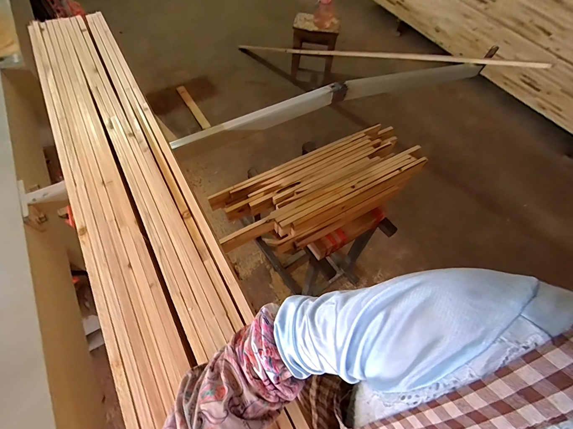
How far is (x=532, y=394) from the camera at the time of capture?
136 millimetres

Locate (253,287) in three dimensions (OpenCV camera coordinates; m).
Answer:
(-0.164, 0.358, 1.366)

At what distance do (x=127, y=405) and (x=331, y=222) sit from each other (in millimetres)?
605

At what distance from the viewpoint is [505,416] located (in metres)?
0.142

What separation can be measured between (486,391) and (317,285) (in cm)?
124.8

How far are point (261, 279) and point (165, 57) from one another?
1.861 metres

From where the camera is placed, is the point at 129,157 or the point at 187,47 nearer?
the point at 129,157

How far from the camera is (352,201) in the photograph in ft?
2.636

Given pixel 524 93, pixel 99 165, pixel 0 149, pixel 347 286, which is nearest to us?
pixel 99 165

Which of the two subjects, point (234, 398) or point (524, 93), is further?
point (524, 93)

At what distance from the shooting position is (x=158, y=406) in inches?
13.91

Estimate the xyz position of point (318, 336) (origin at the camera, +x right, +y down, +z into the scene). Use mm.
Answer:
(32, 119, 270)

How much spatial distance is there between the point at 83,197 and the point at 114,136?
0.153 metres

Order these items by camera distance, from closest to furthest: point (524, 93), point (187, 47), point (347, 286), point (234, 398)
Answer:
point (234, 398) < point (347, 286) < point (524, 93) < point (187, 47)

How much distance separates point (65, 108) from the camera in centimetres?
60.2

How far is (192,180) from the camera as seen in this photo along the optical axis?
64.84 inches

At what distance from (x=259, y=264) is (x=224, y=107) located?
119.4 centimetres

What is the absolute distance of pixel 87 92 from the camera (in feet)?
2.072

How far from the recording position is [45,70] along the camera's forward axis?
0.656m

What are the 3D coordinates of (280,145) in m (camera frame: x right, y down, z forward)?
(-0.038, -0.428, 1.712)

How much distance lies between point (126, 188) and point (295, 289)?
101.9 centimetres

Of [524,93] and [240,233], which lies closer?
[240,233]

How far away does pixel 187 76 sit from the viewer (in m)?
2.056
